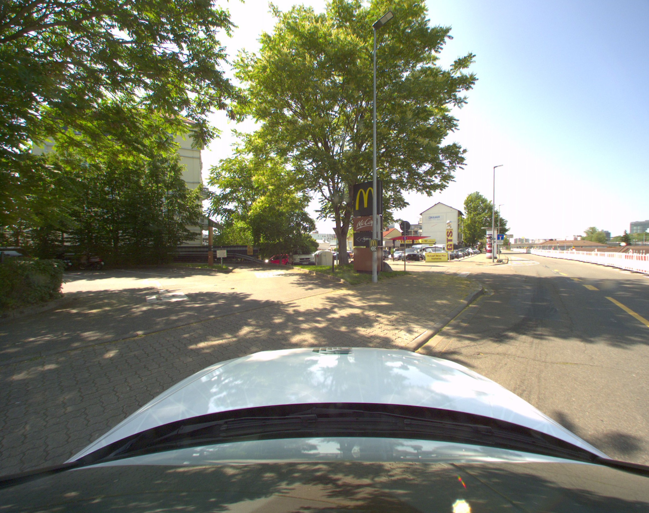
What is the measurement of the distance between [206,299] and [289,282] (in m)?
3.63

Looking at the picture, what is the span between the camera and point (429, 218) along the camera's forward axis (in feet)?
245

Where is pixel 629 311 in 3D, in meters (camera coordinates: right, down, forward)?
(6.95, 1.30, 5.61)

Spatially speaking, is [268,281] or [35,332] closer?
[35,332]

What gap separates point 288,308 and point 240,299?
1.65 metres

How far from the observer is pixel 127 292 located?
26.5ft

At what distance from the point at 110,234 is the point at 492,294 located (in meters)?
22.4

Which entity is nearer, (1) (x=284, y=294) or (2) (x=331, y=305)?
(2) (x=331, y=305)

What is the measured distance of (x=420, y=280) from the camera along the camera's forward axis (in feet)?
34.8

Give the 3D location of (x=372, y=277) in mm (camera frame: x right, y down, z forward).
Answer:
(1814, 904, 10037)

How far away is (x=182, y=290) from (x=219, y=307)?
11.6 feet

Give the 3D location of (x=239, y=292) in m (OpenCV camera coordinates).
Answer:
(-2.80, 1.16, 7.62)

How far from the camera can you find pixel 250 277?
11871 mm

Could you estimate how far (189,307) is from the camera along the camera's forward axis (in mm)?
5562

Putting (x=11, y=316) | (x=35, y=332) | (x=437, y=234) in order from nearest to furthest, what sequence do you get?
(x=35, y=332)
(x=11, y=316)
(x=437, y=234)

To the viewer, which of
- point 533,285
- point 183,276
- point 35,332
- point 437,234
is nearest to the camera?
point 35,332

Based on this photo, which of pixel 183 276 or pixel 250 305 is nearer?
pixel 250 305

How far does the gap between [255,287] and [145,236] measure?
523 inches

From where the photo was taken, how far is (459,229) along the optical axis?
7197cm

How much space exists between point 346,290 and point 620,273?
54.6ft

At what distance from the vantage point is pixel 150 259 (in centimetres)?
1756

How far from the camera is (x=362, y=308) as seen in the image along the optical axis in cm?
579

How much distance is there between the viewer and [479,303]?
6969 millimetres
